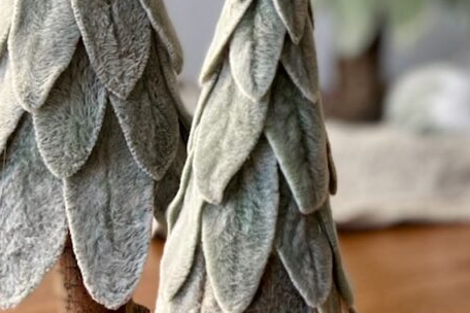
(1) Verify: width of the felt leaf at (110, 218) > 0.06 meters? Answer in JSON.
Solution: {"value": false}
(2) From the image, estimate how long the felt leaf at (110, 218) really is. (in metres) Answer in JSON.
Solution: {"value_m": 0.073}
